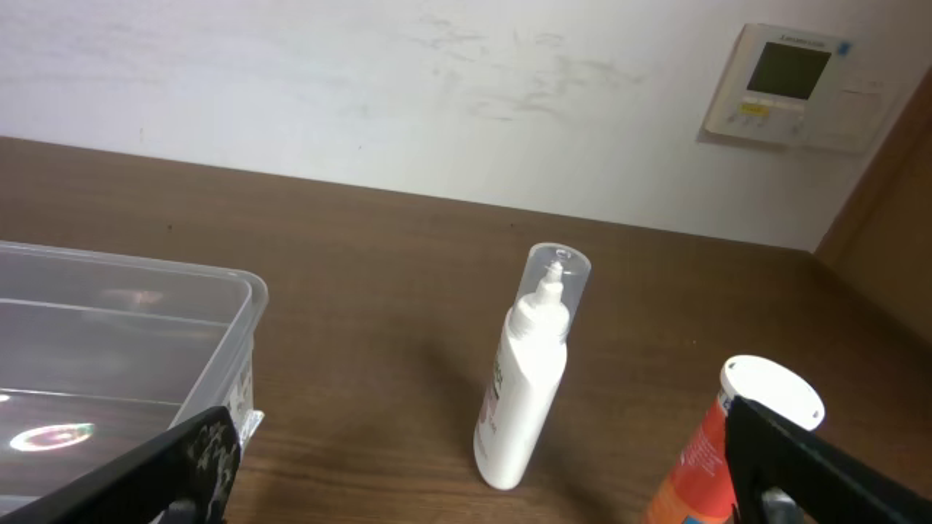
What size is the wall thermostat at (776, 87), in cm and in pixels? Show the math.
Physical size ≈ 12.3 cm
Edges: (766, 141), (788, 30)
Apparent size = √((788 − 766)² + (141 − 30)²) = 113 px
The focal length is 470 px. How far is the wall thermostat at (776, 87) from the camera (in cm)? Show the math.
Depth = focal length × physical size / apparent size = 470 × 12.3 / 113 = 51.2 cm
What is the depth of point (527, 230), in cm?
57.9
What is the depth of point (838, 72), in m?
0.536
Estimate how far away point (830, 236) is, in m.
0.642
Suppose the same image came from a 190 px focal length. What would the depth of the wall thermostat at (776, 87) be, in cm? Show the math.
Depth = focal length × physical size / apparent size = 190 × 12.3 / 113 = 20.7 cm
